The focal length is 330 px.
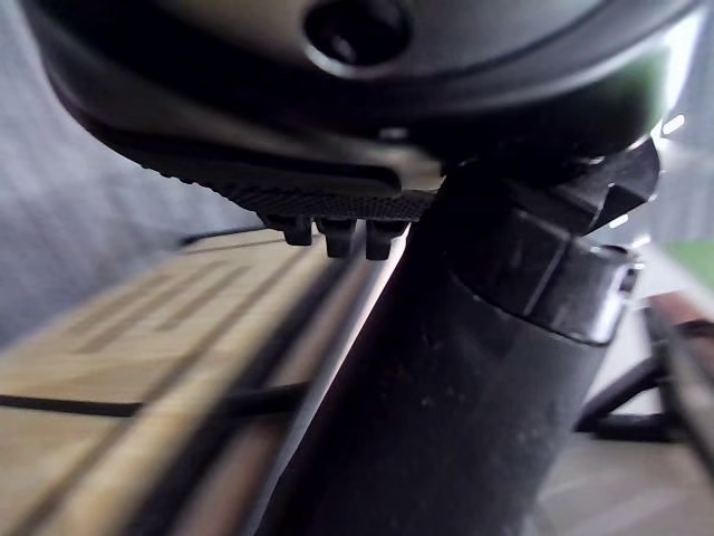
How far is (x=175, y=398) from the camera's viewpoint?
363 millimetres

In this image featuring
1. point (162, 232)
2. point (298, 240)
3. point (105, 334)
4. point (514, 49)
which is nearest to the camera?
point (514, 49)

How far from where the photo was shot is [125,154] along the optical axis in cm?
5.9

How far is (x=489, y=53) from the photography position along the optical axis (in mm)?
41

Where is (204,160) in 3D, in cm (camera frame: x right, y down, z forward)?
(-2.8, -2.1, 5.6)

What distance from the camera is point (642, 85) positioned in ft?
0.142

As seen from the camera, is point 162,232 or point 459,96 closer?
point 459,96

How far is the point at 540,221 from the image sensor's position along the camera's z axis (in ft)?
0.183

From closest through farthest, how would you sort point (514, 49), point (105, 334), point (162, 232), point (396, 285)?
point (514, 49) < point (396, 285) < point (105, 334) < point (162, 232)

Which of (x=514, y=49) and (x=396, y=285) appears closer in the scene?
(x=514, y=49)

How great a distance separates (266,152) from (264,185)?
0.012 metres

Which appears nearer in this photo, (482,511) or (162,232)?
(482,511)

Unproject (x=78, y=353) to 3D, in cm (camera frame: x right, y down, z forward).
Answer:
(-47.5, 10.8, 54.5)

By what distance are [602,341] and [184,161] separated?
0.252 ft

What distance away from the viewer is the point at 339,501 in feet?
0.200

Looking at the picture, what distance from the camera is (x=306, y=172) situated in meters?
0.058

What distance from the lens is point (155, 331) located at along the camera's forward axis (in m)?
0.537

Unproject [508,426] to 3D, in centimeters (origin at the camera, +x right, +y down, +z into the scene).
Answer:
(2.3, 2.3, 5.5)

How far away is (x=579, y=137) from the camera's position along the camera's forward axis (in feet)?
0.165

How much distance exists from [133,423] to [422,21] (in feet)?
1.398

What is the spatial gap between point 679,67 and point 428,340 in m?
0.051

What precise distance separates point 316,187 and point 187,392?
1.243 ft
